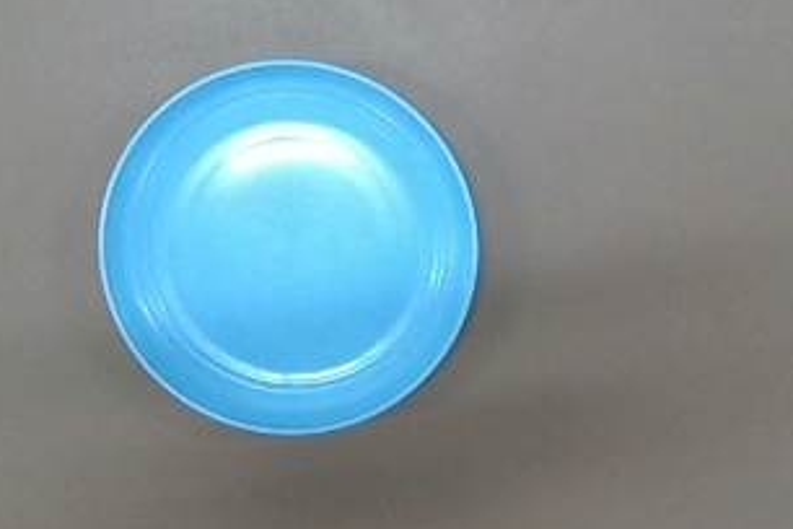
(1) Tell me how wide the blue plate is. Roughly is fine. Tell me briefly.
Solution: For the blue plate, the width is 0.20 meters.
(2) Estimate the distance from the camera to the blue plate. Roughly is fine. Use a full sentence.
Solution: From where the picture was taken, the blue plate is about 0.54 meters away.
